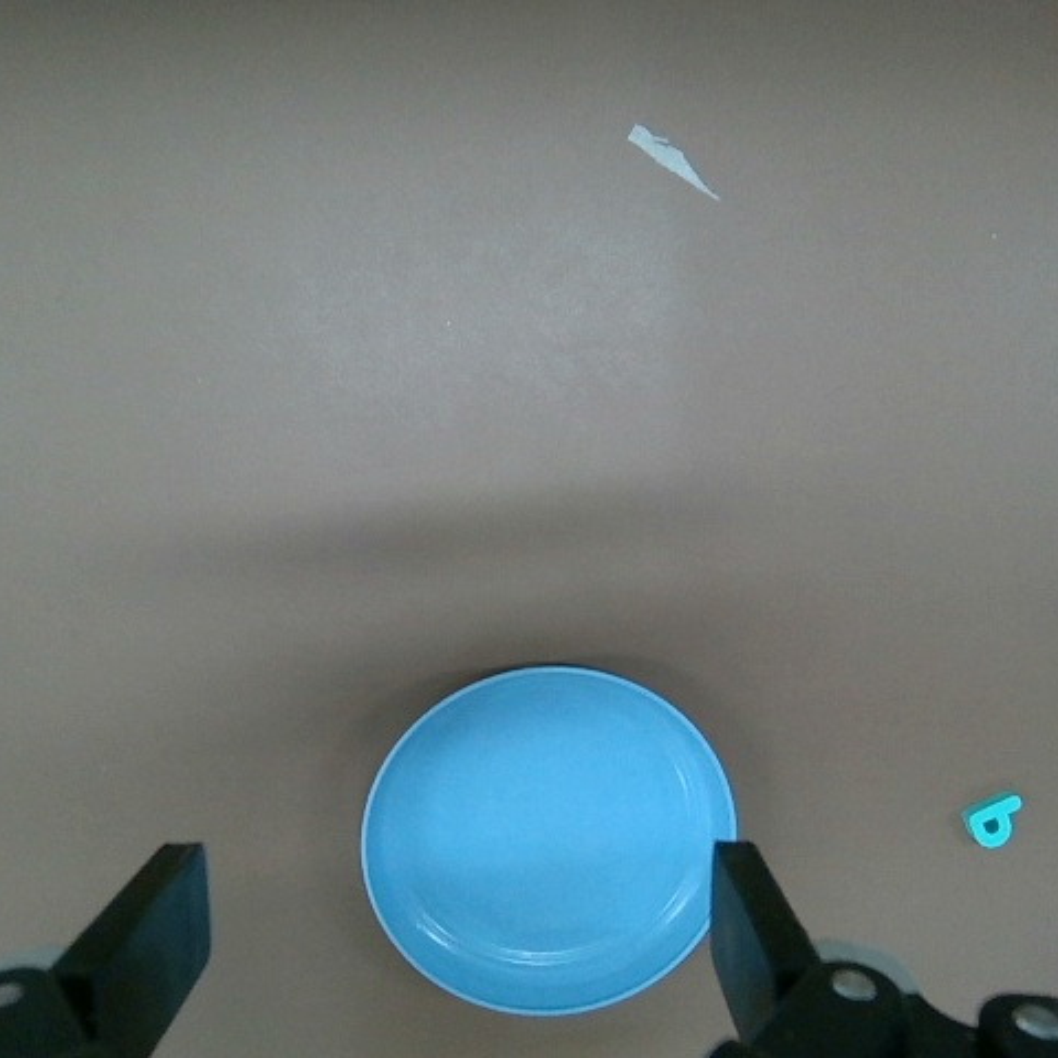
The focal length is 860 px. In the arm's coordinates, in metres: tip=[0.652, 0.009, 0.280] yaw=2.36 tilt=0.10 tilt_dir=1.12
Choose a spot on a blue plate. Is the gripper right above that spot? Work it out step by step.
Blue plate: pixel (545, 821)
Spot straight below the gripper: (478, 560)
Gap right in the picture ≈ 0.032 m
Gap up in the picture ≈ -0.144 m
Picture right, in the arm's axes = (cos(yaw), sin(yaw)) = (cos(2.36), sin(2.36)) = (-0.710, 0.704)
Picture up, in the arm's axes = (-sin(yaw), cos(yaw)) = (-0.704, -0.710)
Move = gap right · picture right + gap up · picture up = 0.032 · (-0.710, 0.704) + (-0.144) · (-0.704, -0.710) = (0.079, 0.125) m
Goal = tip + move = (0.652, 0.009) + (0.079, 0.125) = (0.731, 0.134) m
Distance to move = √(0.079² + 0.125²) = 0.148 m
Lined up (within 0.02 m)? 0.148 ≥ 0.02, so no
